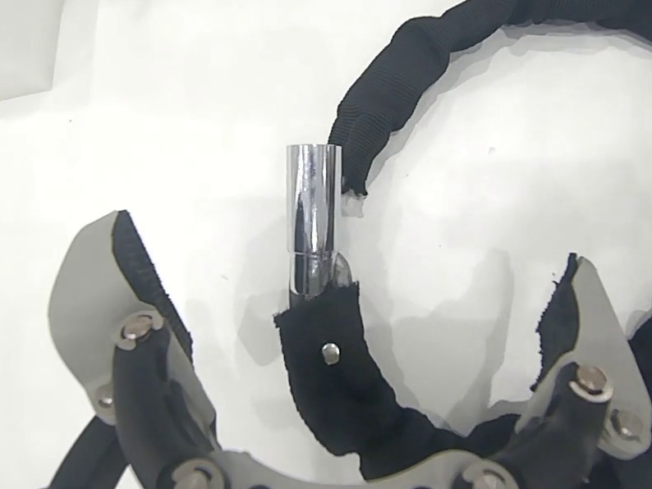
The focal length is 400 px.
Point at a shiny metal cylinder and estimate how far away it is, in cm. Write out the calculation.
Position in the image: (310, 218)
Edges: (314, 144), (314, 296)
Span in the image = 296 − 144 = 152 px
Actual span ≈ 5.0 cm
Distance from the camera = focal length × actual span / span in the image = 400 × 5.0 / 152 = 13.2 cm
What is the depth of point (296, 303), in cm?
13.2
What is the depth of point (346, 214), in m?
0.16
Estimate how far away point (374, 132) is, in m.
0.15
